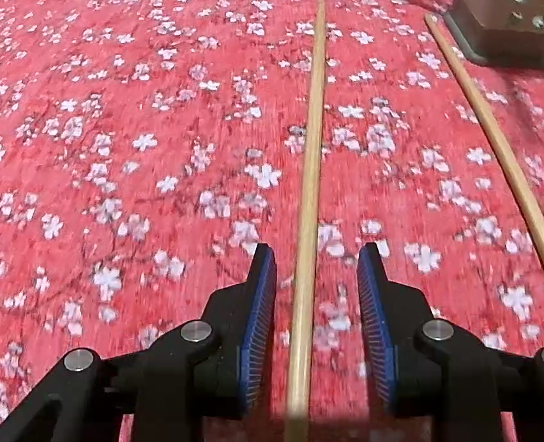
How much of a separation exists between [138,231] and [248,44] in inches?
4.76

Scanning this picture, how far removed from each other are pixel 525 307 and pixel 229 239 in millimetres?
110

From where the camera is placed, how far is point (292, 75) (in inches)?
7.27

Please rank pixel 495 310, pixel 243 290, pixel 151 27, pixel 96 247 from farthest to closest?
1. pixel 151 27
2. pixel 96 247
3. pixel 495 310
4. pixel 243 290

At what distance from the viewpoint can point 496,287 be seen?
123mm

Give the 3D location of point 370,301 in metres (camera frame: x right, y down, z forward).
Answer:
(0.024, 0.020, 0.095)

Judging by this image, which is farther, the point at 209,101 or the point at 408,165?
the point at 209,101

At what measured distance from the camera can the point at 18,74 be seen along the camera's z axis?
207mm

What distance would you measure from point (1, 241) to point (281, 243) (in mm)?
124

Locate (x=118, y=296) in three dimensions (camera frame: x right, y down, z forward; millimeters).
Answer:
(-55, 28, 133)

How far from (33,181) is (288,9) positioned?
0.18 meters

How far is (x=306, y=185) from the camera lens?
15.1cm

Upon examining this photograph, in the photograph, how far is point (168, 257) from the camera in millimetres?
139

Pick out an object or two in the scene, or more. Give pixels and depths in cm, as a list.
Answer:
- wooden chopstick (310, 177): 15.3 cm

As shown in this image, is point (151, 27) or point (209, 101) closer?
point (209, 101)

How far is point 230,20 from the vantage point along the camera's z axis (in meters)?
0.21

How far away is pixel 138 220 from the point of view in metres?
0.15

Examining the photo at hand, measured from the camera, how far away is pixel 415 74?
0.18m
